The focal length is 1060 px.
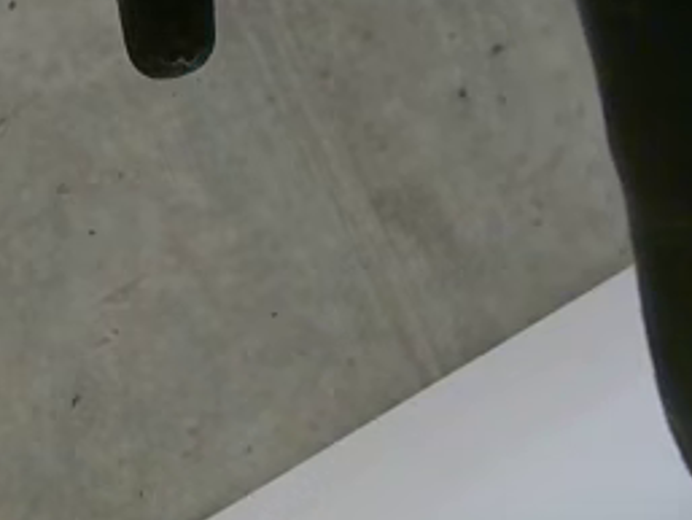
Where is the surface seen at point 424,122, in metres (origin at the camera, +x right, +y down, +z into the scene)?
(0.047, -0.086, 0.690)

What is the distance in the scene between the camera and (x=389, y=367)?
67.1cm

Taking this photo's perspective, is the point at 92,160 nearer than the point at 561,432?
No

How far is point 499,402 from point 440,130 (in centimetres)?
19.4

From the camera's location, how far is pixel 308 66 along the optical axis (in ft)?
2.169

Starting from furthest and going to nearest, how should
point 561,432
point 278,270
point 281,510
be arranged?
point 278,270 → point 281,510 → point 561,432

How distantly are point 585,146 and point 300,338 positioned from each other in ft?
0.774

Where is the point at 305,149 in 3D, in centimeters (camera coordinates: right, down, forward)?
(-2.6, -6.7, 65.7)

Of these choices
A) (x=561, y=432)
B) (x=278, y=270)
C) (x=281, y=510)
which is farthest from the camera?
(x=278, y=270)

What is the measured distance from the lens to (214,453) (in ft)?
2.042

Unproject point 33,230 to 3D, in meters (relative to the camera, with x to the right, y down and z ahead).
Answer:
(-0.178, -0.017, 0.588)

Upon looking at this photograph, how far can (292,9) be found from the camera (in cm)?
65.9

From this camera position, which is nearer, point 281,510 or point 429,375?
point 281,510

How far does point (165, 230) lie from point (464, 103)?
21.4 cm

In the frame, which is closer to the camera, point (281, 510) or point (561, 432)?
point (561, 432)

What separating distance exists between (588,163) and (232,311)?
26.4 centimetres

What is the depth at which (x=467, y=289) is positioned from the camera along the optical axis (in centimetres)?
69.6

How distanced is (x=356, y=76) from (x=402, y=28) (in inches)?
1.77

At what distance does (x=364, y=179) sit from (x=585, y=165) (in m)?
0.158

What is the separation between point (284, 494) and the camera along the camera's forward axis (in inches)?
23.44

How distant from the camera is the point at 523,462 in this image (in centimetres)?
48.9

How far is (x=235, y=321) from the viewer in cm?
63.3

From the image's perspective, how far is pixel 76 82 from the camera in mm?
603
